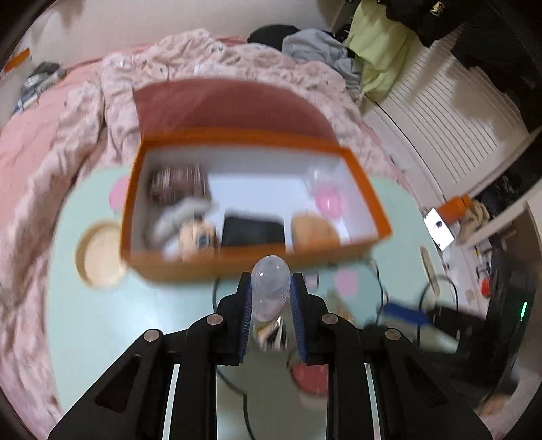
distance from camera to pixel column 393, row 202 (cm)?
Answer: 35.2 cm
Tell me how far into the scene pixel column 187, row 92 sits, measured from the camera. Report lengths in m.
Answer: 0.291 m
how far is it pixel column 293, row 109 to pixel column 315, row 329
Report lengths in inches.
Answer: 11.7 in
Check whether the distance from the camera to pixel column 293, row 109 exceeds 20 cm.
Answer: yes
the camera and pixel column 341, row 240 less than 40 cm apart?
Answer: yes
